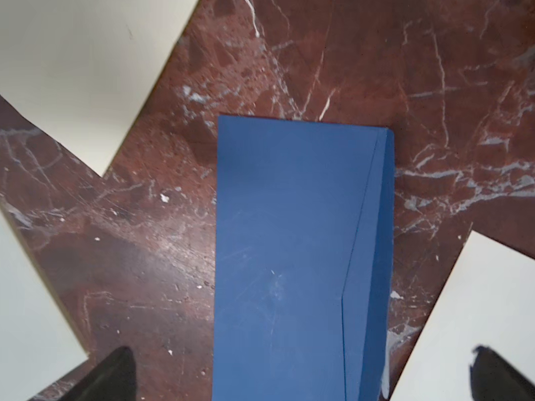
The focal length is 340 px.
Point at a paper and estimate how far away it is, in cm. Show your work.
Position in the image: (303, 191)
Endpoints: (216, 283), (390, 288)
Size in pixels = √((390 - 216)² + (288 - 283)²) = 174 px
Real size ≈ 12.3 cm
Depth = focal length × real size / size in pixels = 340 × 12.3 / 174 = 24.0 cm
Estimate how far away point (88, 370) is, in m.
0.275
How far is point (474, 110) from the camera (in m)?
0.202
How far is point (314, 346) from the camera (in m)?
0.241
